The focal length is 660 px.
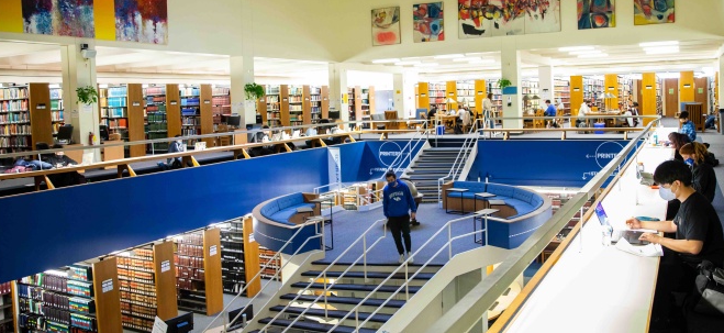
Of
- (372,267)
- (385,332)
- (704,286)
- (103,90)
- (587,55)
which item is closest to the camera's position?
(704,286)

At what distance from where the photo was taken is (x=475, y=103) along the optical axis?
97.7 ft

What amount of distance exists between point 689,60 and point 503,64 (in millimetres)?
10914

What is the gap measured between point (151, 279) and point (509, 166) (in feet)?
31.1

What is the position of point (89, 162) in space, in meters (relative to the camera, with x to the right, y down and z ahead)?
(-4.42, -0.07, 10.71)

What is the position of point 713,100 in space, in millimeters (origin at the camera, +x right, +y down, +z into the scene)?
(12400, -2325, 23364)

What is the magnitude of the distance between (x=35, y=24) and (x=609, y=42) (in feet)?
46.5

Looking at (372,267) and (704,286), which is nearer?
(704,286)

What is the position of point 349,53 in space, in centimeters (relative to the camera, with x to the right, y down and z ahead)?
(-40, -372, 2172)

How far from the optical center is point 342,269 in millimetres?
10905

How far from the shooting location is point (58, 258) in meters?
9.70

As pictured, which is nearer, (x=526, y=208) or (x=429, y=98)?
(x=526, y=208)

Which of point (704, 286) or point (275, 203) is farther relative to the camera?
point (275, 203)

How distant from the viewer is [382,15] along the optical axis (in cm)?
2107

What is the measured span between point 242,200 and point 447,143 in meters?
7.48

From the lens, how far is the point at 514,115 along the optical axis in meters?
19.8

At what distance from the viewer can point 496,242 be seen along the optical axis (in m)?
10.9

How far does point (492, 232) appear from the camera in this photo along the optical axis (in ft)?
35.9

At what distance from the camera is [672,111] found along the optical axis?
108 ft

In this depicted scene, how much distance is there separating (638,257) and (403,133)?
17975 mm

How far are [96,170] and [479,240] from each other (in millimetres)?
6925

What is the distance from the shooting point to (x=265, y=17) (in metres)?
18.6

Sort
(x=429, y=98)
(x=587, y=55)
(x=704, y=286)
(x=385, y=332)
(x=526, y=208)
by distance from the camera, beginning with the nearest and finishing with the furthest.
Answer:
(x=704, y=286) → (x=385, y=332) → (x=526, y=208) → (x=587, y=55) → (x=429, y=98)
